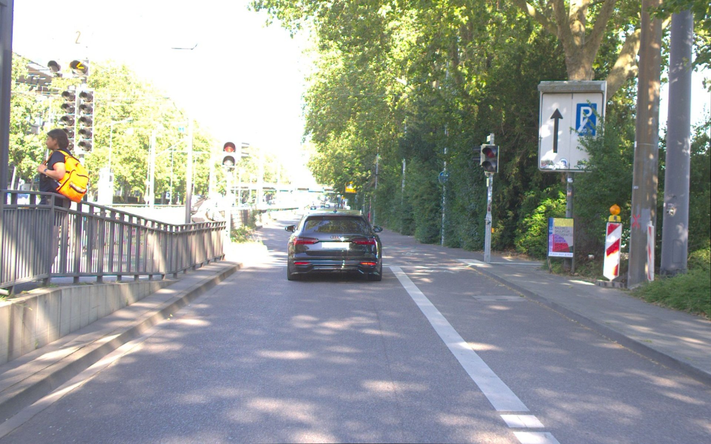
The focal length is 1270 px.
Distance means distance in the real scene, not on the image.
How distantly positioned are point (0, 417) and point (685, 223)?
52.1 ft

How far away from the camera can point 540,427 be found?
9131mm

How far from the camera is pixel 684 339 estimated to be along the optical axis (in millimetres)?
15099

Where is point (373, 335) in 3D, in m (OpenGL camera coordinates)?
(0.25, -1.45, -15.70)

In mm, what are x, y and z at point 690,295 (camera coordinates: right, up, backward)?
(5258, -1216, -19782)

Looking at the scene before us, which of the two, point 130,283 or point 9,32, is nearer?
point 9,32

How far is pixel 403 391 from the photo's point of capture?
35.7 ft

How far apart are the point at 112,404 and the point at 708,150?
17136 millimetres

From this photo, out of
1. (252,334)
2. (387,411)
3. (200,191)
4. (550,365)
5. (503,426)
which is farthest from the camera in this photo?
(200,191)

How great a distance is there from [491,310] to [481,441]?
1094cm

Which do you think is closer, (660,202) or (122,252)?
(122,252)

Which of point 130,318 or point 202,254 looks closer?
point 130,318

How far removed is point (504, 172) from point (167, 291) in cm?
1651

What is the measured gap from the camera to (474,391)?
1106cm

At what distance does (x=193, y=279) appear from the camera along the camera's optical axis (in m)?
24.1

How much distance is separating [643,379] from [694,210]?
10952mm

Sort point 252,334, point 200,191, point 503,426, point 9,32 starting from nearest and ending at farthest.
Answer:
point 503,426 < point 9,32 < point 252,334 < point 200,191

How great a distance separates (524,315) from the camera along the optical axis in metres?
18.9

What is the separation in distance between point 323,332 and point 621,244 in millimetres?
10406

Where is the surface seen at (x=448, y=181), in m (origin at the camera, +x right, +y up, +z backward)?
(4.00, 1.53, -53.44)

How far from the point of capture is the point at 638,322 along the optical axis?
57.1 ft

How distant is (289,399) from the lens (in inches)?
413

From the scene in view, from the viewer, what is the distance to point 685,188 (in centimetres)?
2227
